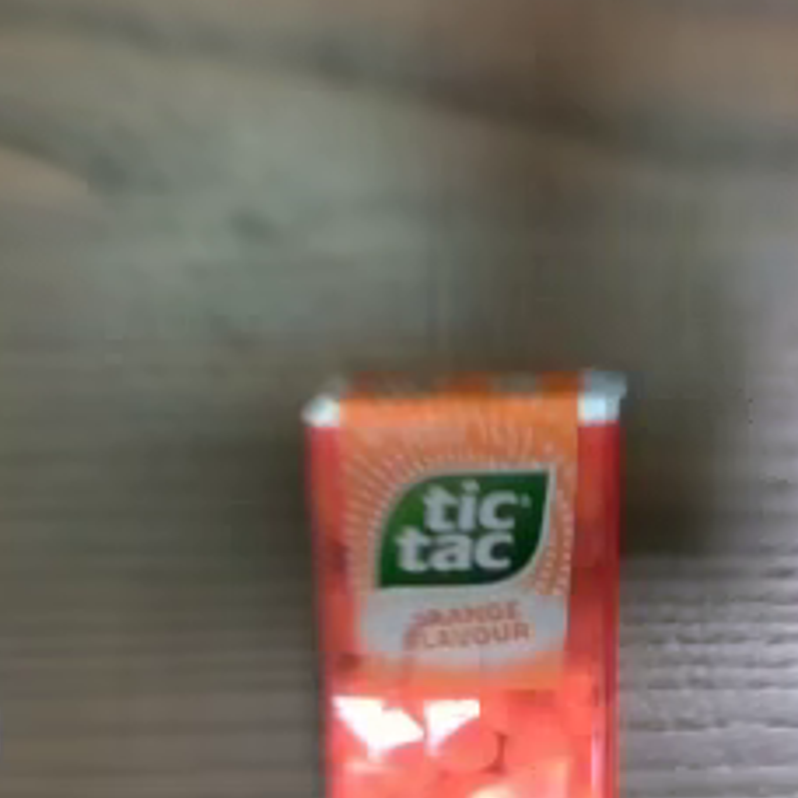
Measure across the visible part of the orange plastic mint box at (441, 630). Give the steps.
Actual span ≈ 3.6 cm
Opposite edges: (324, 635), (615, 624)
Span in pixels = √((615 - 324)² + (635 - 624)²) = 291 px
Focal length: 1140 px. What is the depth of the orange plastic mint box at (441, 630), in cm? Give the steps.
Depth = focal length · actual span / span in pixels = 1140 · 3.6 / 291 = 14.1 cm
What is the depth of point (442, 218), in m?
0.14
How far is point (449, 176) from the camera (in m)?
0.14
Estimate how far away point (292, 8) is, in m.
0.14
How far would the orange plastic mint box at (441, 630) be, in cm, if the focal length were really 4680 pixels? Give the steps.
Depth = focal length · actual span / span in pixels = 4680 · 3.6 / 291 = 57.9 cm
